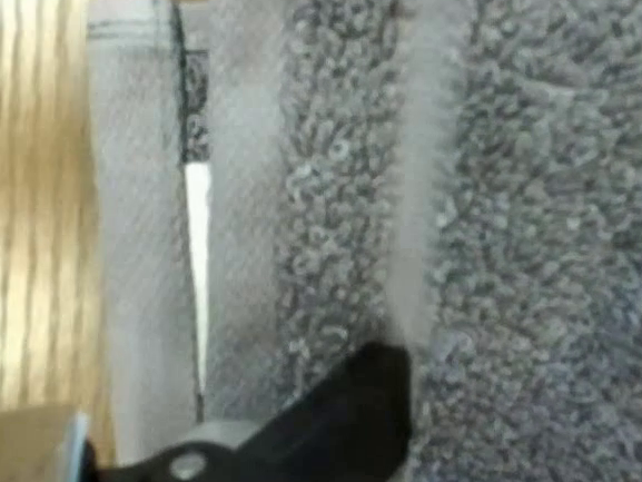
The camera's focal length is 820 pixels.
Q1. Which is nearest the camera out of the towel at [565, 112] and point [22, 256]?
A1. The towel at [565, 112] is nearer the lens.

Q2. Which is nearest the camera out of point [533, 110] and point [86, 107]?
A2. Point [533, 110] is nearer the lens.

Q3. does the camera sit more than 7 centimetres from point [248, 279]
True or false?
A3. true

Q4. Estimate the true distance between point [630, 193] and the towel at [565, 112].
A4. Roughly 1.8 centimetres.

